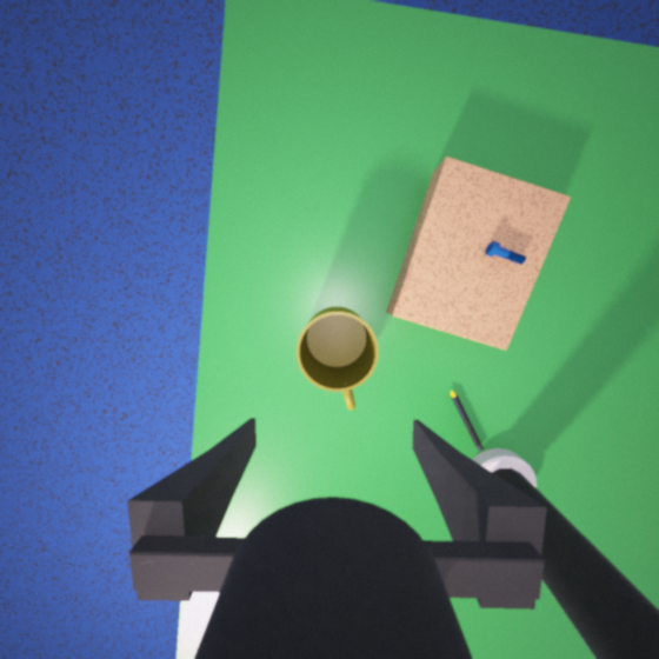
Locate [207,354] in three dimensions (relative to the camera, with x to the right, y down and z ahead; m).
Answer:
(-0.165, 0.034, 0.350)

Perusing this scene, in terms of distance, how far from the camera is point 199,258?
45.79 inches

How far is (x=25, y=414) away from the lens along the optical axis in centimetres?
129.4

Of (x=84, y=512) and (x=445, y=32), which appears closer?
(x=445, y=32)

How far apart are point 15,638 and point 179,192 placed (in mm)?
2700

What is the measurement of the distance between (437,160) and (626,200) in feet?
0.77

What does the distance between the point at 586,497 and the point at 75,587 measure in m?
2.41

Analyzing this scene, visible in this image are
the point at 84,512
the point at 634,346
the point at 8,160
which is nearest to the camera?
the point at 634,346

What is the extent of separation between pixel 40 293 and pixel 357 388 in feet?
5.36

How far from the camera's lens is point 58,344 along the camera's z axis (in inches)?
48.62

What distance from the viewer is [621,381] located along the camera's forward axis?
0.35 m

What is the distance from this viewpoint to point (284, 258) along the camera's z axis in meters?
0.33

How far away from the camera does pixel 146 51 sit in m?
1.04

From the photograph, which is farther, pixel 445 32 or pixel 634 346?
pixel 634 346

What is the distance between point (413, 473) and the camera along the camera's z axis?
37.3 centimetres

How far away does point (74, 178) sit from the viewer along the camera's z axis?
1120mm

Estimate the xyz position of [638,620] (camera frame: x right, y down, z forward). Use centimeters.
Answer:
(21.5, 20.3, 18.1)
